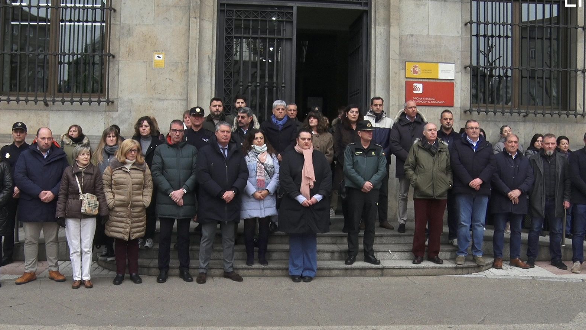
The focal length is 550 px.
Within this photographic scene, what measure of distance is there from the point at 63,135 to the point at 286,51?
160 inches

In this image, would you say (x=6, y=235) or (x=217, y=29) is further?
(x=217, y=29)

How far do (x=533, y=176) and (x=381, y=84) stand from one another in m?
3.21

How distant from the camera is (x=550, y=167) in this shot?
7.93 metres

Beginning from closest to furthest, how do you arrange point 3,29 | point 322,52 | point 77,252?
point 77,252 < point 3,29 < point 322,52

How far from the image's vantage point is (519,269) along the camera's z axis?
776 cm

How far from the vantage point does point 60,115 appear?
9381mm

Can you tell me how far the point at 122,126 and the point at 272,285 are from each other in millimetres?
4333

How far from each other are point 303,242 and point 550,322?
288 centimetres

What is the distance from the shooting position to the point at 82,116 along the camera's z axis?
937 centimetres

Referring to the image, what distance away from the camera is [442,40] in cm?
993

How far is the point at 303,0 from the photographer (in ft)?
33.0

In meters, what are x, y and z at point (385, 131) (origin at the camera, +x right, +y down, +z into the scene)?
(1.42, -0.52, 8.52)

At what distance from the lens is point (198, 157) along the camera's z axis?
6.81 m

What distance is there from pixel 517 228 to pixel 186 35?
6.10 m

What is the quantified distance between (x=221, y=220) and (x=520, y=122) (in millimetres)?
6242

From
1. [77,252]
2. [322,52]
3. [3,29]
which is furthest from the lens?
[322,52]

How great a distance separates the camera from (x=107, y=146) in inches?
287

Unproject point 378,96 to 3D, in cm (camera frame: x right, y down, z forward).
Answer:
(152, -121, 982)

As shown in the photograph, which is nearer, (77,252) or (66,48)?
(77,252)

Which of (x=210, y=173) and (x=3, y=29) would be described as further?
(x=3, y=29)

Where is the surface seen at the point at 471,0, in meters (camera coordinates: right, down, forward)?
(3.21, -2.96, 9.98)

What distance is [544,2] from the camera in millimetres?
10402
